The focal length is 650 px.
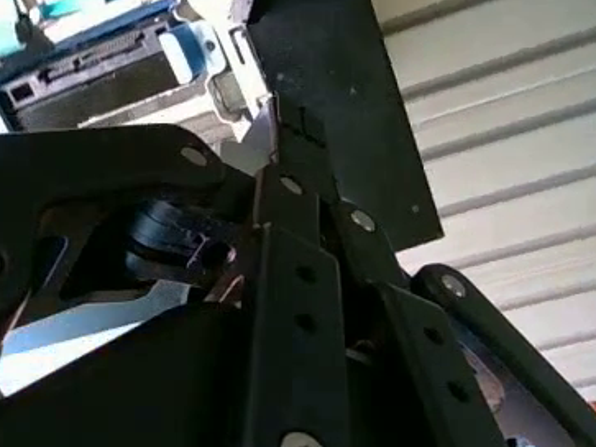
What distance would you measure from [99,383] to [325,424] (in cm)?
2.5

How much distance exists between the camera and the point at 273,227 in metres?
0.101

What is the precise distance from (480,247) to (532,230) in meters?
0.032

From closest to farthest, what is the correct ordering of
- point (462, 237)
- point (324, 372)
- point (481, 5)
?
point (324, 372) → point (481, 5) → point (462, 237)

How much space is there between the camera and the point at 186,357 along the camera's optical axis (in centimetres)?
8.0

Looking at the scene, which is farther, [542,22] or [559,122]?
[559,122]

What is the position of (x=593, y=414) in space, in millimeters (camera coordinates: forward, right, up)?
(110, 47, -31)

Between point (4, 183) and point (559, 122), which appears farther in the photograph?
point (559, 122)

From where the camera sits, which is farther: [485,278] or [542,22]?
[485,278]

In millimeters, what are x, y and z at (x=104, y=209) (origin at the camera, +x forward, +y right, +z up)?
(98, -30, 2)

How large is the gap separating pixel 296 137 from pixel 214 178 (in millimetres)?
36

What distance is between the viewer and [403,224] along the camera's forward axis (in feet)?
0.690

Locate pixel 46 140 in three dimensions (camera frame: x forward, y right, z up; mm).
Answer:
(95, -38, 13)

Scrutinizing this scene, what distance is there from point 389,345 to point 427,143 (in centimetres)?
30.1

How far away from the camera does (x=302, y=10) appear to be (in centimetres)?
17.8

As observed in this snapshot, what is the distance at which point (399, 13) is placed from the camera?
34.9cm

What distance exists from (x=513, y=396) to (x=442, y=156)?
287mm

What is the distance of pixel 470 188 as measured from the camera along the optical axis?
0.398 meters

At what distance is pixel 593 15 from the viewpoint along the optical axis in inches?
13.68

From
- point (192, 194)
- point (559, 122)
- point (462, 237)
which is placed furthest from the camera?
point (462, 237)

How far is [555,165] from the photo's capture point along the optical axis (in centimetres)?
39.0

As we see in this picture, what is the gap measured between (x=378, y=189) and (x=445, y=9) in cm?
18.4

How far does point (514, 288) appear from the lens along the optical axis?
1.419 ft
